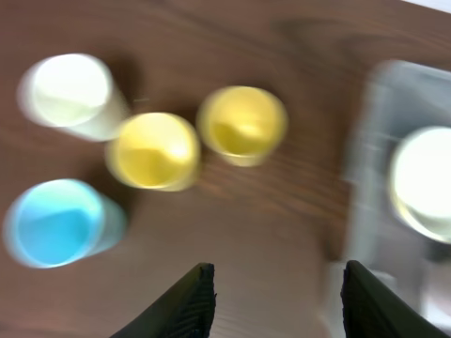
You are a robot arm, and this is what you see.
- Work out how far left or right the blue cup at (66,221) is from the claw. Report lengths in inches.
- 8.8 inches left.
- What distance is the yellow cup at (153,151) from the camera at, in inches?
- 14.0 inches.
- Would moving the gripper 16 inches in its pointing direction leave it still before the blue cup at (66,221)?
- No.
- For the next grasp on the yellow cup at (153,151), shift left or shift right?
- Left.
